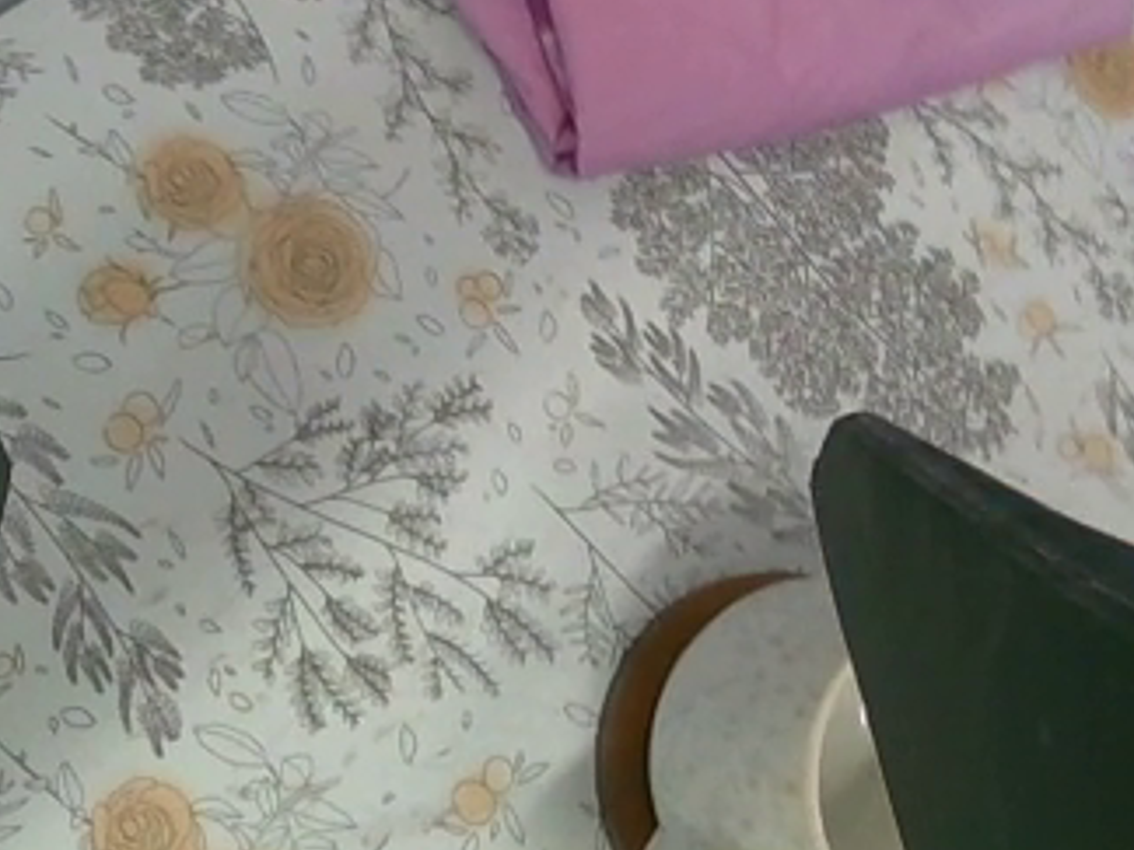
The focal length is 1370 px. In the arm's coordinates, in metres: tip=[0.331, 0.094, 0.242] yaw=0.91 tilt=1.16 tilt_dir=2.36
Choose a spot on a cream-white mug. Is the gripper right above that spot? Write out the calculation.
Cream-white mug: at (775, 827)
Going straight down, the gripper lands at: (193, 566)
Error right in the image: about 0.121 m
Error up in the image: about -0.061 m
Image right, in the arm's axes = (cos(yaw), sin(yaw)) = (cos(0.91), sin(0.91)) = (0.614, 0.790)
Image up, in the arm's axes = (-sin(yaw), cos(yaw)) = (-0.790, 0.614)
Move = error right * image right + error up * image up = 0.121 * (0.614, 0.790) + (-0.061) * (-0.790, 0.614) = (0.122, 0.058) m
Goal = tip + move = (0.331, 0.094) + (0.122, 0.058) = (0.453, 0.152) m
Distance to move = sqrt(0.122^2 + 0.058^2) = 0.135 m
Lined up (within 0.02 m)? 0.135 >= 0.02, so no
